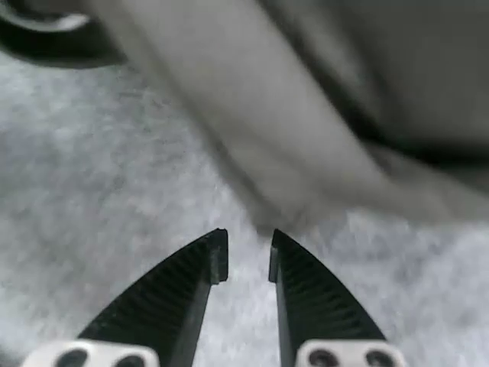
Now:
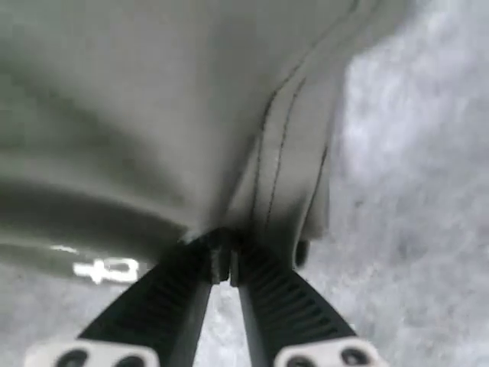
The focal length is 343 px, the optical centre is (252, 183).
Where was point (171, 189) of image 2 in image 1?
[326, 237]
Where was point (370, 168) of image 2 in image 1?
[471, 258]
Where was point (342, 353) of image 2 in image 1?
on the gripper
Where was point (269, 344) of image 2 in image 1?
on the gripper
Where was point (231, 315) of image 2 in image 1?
hidden
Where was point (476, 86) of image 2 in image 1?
out of view
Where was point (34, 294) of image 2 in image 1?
hidden
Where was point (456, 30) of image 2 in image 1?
out of view
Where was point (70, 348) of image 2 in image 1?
on the gripper
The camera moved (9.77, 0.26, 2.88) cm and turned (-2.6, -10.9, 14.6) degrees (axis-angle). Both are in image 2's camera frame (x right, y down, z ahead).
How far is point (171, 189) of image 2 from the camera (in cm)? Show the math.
Match in image 1: (326, 237)
Lens distortion: small
With the camera's turn undone = (326, 237) rotated by (2.6, 10.9, -14.6) degrees = (407, 194)
Parallax in x = 407 - 171 = 236 px
Pixels from centre = 407 - 252 = 155 px
Depth = (focal length * move right - pixels from centre * move ahead) / parallax = (343 * 9.77 - 155 * 2.88) / 236 = (3351.11 - 446.4) / 236 = 2904.71 / 236 = 12.3 cm
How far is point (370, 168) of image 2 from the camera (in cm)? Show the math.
Match in image 1: (471, 258)
Lens distortion: small
With the camera's turn undone = (471, 258) rotated by (2.6, 10.9, -14.6) degrees = (587, 177)
Parallax in x = 587 - 370 = 217 px
Pixels from centre = 587 - 252 = 335 px
Depth = (focal length * move right - pixels from centre * move ahead) / parallax = (343 * 9.77 - 335 * 2.88) / 217 = (3351.11 - 964.8) / 217 = 2386.31 / 217 = 11.0 cm
